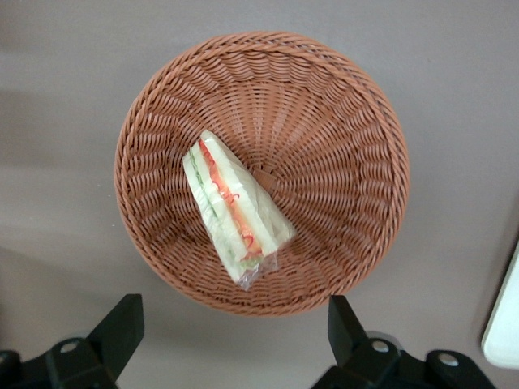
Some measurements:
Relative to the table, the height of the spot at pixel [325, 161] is 1.7 cm.
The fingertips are 21.5 cm off the table.
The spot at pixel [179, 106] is 2.3 cm above the table.
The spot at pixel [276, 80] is 1.6 cm above the table.
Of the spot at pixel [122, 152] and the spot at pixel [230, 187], the spot at pixel [230, 187] is higher.
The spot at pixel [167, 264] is 4.8 cm above the table.
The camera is 35.5 cm above the table.
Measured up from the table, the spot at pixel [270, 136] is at 1.6 cm.
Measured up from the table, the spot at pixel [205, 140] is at 4.8 cm.
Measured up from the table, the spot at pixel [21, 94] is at 0.0 cm.
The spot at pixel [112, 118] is 0.0 cm above the table.
